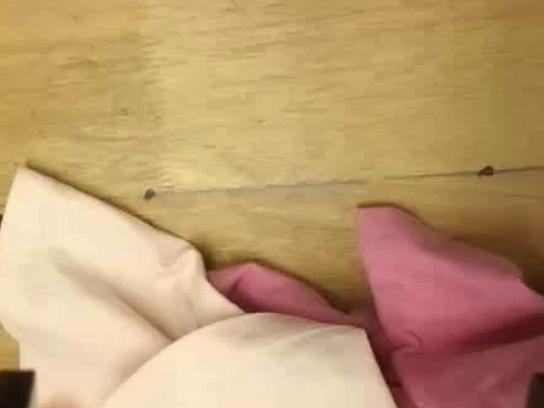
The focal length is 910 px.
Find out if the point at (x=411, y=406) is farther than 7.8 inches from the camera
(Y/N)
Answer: Y
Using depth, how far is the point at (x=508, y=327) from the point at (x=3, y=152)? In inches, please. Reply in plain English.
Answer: A straight line from the point at (x=508, y=327) to the point at (x=3, y=152) would be 9.3 inches long.
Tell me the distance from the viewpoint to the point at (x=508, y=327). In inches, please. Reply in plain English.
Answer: The z-distance from the camera to the point at (x=508, y=327) is 14.9 inches.
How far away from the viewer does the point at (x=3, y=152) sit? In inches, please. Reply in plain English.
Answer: In this image, the depth of the point at (x=3, y=152) is roughly 16.5 inches.
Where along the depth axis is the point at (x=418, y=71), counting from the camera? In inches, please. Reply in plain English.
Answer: The camera's distance to the point at (x=418, y=71) comes out to 15.4 inches.
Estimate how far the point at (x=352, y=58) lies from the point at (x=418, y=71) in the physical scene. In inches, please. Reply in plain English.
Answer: distance from the point at (x=418, y=71) to the point at (x=352, y=58) is roughly 1.0 inches
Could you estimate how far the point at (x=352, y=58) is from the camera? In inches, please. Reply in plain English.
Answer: Looking through the camera, the point at (x=352, y=58) is about 15.5 inches away.
